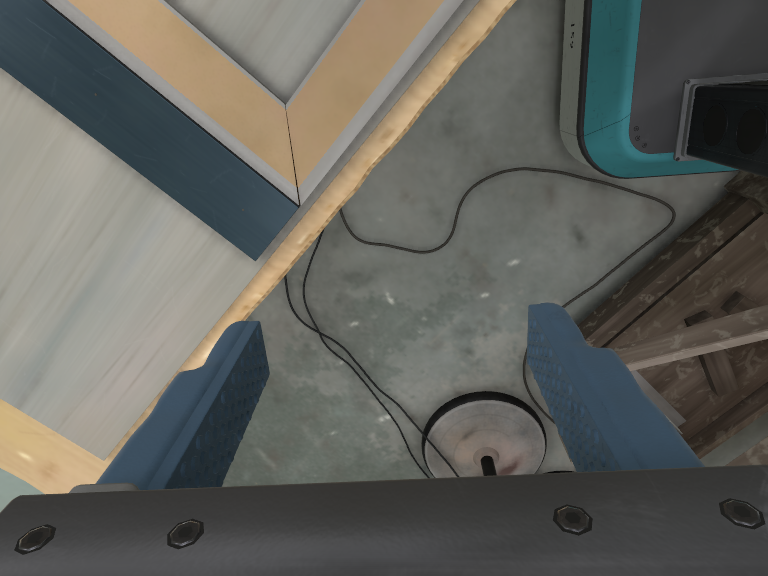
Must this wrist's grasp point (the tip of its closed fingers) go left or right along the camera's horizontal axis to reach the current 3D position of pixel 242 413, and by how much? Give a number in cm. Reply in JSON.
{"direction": "left", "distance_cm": 4.2}

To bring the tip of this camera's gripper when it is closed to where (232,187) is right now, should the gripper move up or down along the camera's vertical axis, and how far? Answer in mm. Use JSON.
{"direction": "up", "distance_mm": 91}

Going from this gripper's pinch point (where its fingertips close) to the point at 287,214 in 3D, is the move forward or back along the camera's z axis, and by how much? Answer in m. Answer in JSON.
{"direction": "forward", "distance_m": 0.226}

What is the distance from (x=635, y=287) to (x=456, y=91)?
0.61m

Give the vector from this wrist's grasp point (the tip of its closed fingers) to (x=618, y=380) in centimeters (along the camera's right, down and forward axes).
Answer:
(4.9, 0.4, -4.8)

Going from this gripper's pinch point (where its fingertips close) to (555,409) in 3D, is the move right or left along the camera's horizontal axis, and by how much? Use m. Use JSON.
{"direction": "right", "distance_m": 0.040}

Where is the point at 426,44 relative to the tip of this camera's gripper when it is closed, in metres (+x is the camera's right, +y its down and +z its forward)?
(0.025, -0.179, 0.182)

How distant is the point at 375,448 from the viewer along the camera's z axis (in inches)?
58.44

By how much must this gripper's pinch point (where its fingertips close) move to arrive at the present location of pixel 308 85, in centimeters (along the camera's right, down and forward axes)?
(-5.6, -15.6, 19.3)

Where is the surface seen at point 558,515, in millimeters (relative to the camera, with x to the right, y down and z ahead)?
(22, 29, 66)

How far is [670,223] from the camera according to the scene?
1.20 m

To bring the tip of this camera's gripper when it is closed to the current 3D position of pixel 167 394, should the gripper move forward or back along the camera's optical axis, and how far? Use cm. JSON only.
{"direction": "back", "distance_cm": 3.9}

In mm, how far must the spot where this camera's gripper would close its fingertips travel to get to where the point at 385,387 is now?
1267

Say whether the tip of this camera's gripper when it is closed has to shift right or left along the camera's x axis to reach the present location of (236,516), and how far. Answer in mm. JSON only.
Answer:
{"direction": "left", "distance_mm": 23}

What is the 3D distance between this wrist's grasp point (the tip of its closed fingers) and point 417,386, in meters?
1.27

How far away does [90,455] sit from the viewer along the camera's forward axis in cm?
50.3

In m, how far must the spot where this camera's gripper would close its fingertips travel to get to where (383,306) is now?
1.15

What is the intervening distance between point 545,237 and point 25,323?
41.74 inches

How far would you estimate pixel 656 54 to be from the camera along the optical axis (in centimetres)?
83.1

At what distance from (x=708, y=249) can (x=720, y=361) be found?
27.3 centimetres
